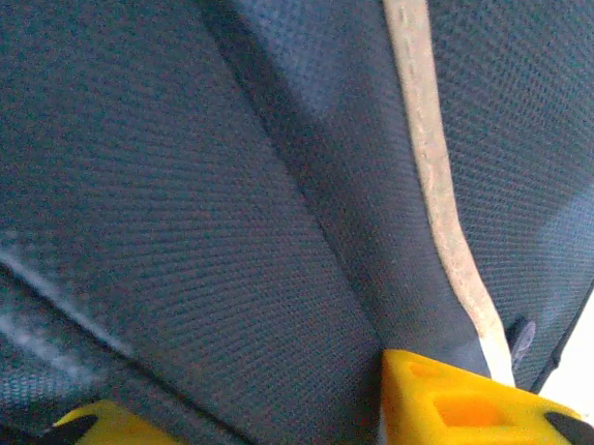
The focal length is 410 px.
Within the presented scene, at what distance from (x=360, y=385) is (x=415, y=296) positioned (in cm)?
2.4

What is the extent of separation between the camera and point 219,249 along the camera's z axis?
0.200 feet

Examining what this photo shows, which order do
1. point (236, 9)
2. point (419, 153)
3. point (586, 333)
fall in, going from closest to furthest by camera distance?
point (236, 9) → point (419, 153) → point (586, 333)

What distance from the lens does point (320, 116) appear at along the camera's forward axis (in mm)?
64

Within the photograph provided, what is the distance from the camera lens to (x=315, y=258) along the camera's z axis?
0.074 m

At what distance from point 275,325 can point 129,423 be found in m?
0.026

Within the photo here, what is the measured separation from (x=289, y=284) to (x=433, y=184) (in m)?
0.035

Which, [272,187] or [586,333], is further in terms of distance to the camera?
[586,333]

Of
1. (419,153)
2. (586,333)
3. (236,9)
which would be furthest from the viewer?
(586,333)

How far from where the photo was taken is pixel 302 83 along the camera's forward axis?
6.1 centimetres

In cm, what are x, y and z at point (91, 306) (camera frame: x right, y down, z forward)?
(-2.4, 1.0, 4.9)

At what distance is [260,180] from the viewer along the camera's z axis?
6.5 centimetres

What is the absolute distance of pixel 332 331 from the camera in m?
0.074

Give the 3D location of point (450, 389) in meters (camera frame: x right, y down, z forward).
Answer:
(0.027, 0.029, 0.069)

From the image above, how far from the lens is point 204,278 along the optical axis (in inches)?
2.34

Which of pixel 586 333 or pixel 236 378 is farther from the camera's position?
pixel 586 333

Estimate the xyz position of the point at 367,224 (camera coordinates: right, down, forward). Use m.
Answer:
(0.013, 0.000, 0.076)

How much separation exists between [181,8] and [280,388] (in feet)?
0.187

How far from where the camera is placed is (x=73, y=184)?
0.048m

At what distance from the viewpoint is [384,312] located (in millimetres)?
86

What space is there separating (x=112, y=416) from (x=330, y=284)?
1.65 inches

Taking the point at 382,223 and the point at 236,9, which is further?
the point at 382,223
